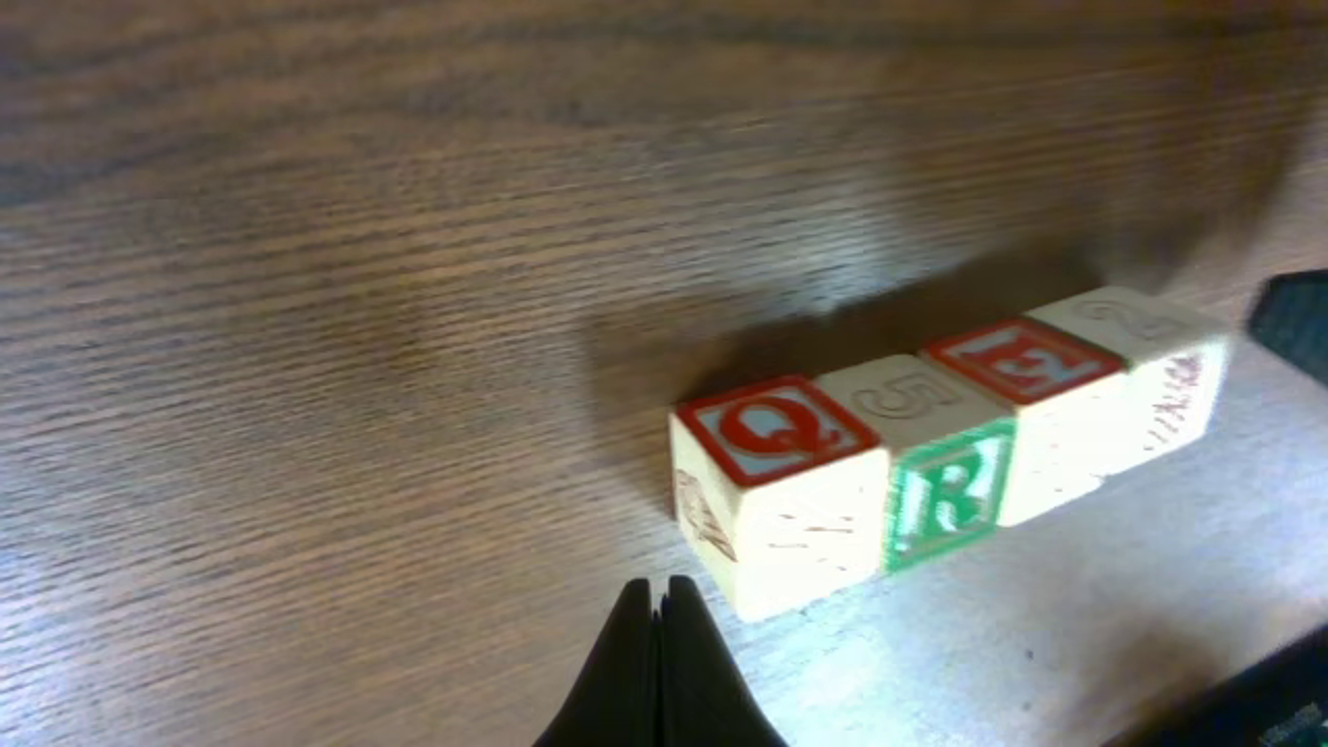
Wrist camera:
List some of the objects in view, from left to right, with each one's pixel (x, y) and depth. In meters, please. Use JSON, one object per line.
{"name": "wooden alphabet block", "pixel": [779, 488], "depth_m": 0.111}
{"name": "wooden alphabet block", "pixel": [951, 447], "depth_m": 0.123}
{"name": "wooden alphabet block", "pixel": [1065, 393], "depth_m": 0.130}
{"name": "wooden alphabet block", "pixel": [1175, 355], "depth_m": 0.139}

